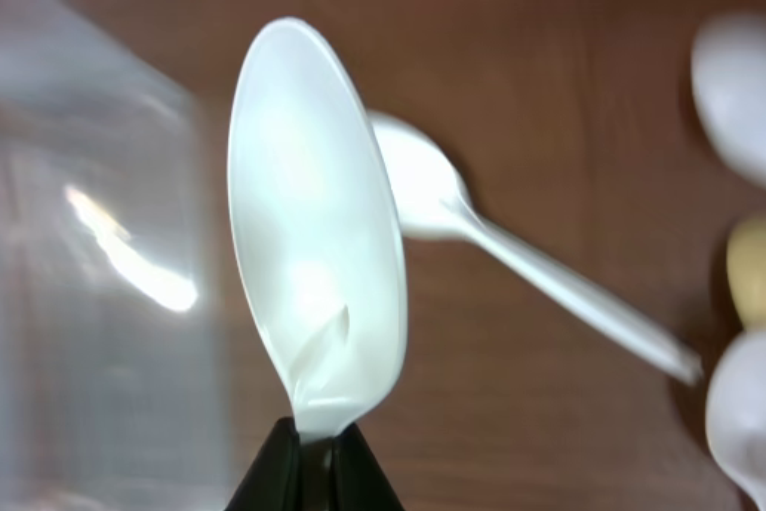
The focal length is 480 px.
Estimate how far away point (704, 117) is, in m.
0.174
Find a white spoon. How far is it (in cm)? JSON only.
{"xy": [750, 408], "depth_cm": 17.2}
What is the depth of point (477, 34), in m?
0.193
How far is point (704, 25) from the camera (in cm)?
17.2
